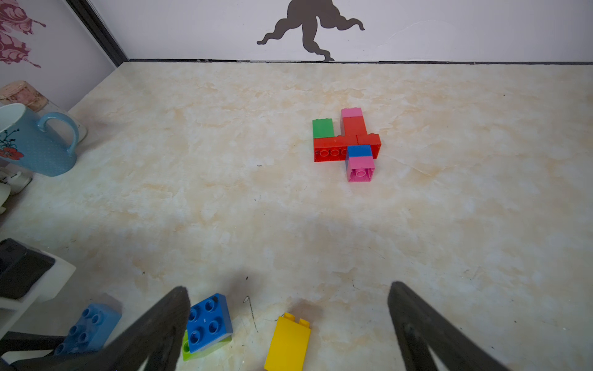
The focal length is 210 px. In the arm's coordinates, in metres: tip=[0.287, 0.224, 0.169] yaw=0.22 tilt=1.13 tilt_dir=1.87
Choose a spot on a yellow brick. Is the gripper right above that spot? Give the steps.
Yellow brick: at (289, 344)
Where the gripper would land: (310, 325)
Error right in the picture ≈ -0.020 m
Error up in the picture ≈ -0.014 m
Picture right, in the arm's axes = (cos(yaw), sin(yaw)) = (cos(0.22), sin(0.22)) = (0.976, 0.218)
Picture up, in the arm's axes = (-sin(yaw), cos(yaw)) = (-0.218, 0.976)
Move = error right * picture right + error up * picture up = -0.020 * (0.976, 0.218) + (-0.014) * (-0.218, 0.976) = (-0.016, -0.018) m
Goal = tip + move = (0.287, 0.224) + (-0.016, -0.018) = (0.271, 0.206) m
Length of the move = sqrt((-0.016)^2 + (-0.018)^2) = 0.024 m
Lined up (within 0.02 m)? 0.024 >= 0.02, so no
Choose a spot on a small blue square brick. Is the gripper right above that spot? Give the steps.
Small blue square brick: at (208, 321)
Where the gripper would land: (310, 325)
Error right in the picture ≈ -0.086 m
Error up in the picture ≈ -0.001 m
Picture right, in the arm's axes = (cos(yaw), sin(yaw)) = (cos(0.22), sin(0.22)) = (0.976, 0.218)
Picture up, in the arm's axes = (-sin(yaw), cos(yaw)) = (-0.218, 0.976)
Move = error right * picture right + error up * picture up = -0.086 * (0.976, 0.218) + (-0.001) * (-0.218, 0.976) = (-0.084, -0.020) m
Goal = tip + move = (0.287, 0.224) + (-0.084, -0.020) = (0.203, 0.204) m
Length of the move = sqrt((-0.084)^2 + (-0.020)^2) = 0.086 m
Lined up (within 0.02 m)? 0.086 >= 0.02, so no
